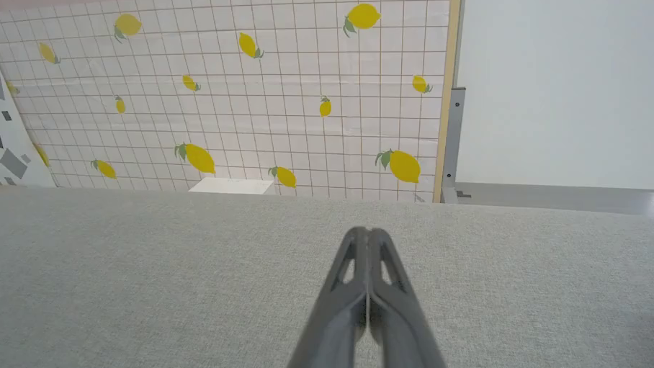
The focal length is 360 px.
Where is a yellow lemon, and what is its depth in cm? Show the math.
Pixel: (403, 165)
Opposite edges: (383, 152), (417, 175)
Span in the image = √((417 − 383)² + (175 − 152)²) = 41 px
Physical span ≈ 11.2 cm
Distance = focal length × physical span / span in the image = 360 × 11.2 / 41 = 98.3 cm
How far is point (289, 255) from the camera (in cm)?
35.2
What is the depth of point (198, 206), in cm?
46.1
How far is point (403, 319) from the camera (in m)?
0.073
